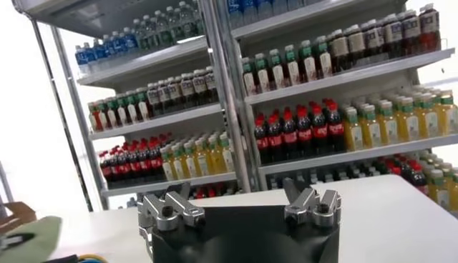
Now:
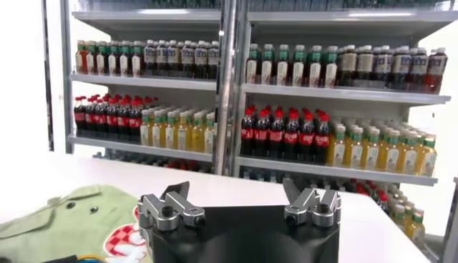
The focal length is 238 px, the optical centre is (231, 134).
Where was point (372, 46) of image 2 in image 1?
[358, 24]
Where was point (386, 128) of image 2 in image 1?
[398, 98]
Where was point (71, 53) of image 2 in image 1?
[85, 117]
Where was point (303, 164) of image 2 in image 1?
[325, 156]
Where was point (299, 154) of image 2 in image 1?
[318, 148]
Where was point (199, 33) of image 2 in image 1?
[193, 63]
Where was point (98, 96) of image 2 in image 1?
[118, 147]
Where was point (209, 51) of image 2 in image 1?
[205, 77]
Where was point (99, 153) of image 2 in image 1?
[132, 198]
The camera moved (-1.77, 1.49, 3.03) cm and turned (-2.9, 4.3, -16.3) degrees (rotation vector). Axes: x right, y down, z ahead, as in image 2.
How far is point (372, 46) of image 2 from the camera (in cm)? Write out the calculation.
In image 1: (358, 24)
Lens distortion: small
Corrected for the turn = (358, 24) rotated by (2.9, -4.3, 16.3) degrees = (365, 51)
Parallax in x = 365 - 372 = -7 px, too small to triangulate
Depth ~ 130.9 cm
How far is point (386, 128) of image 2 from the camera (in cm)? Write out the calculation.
In image 1: (398, 98)
Lens distortion: small
Corrected for the turn = (398, 98) rotated by (2.9, -4.3, 16.3) degrees = (378, 132)
Parallax in x = 378 - 386 = -8 px, too small to triangulate
Depth ~ 106.8 cm
